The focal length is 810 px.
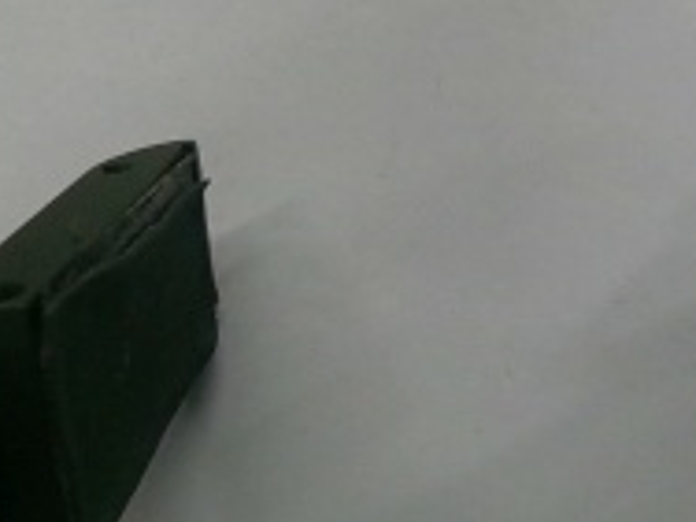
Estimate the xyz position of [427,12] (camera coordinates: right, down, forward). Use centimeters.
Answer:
(1.2, -3.9, 12.3)

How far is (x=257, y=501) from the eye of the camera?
0.099 meters

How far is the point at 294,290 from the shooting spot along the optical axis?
109 mm

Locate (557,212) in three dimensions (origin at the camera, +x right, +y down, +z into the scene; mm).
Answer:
(29, -7, 108)

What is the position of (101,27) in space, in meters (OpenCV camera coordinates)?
(-0.037, -0.036, 0.128)

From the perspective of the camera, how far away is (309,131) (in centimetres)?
11.7

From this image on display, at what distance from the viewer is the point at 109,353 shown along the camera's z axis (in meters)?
0.077

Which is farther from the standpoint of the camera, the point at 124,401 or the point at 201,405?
the point at 201,405

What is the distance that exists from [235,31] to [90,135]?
0.026 metres

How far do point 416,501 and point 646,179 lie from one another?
0.174 feet

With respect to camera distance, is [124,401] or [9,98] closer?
[124,401]

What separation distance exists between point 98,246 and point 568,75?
0.238ft

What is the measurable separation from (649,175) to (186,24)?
7.4 centimetres

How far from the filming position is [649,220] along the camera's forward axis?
0.106 metres

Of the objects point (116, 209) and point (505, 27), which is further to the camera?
point (505, 27)

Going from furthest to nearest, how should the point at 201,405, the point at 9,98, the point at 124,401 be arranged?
the point at 9,98 > the point at 201,405 > the point at 124,401

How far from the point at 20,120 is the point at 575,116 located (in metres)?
0.081

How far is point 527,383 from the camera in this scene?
0.100m

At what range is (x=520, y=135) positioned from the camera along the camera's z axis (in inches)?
4.45

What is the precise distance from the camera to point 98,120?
12.2cm

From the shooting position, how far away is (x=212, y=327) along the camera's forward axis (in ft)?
0.347

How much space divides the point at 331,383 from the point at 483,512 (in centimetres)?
2.4

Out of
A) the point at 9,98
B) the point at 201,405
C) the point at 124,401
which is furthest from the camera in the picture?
the point at 9,98
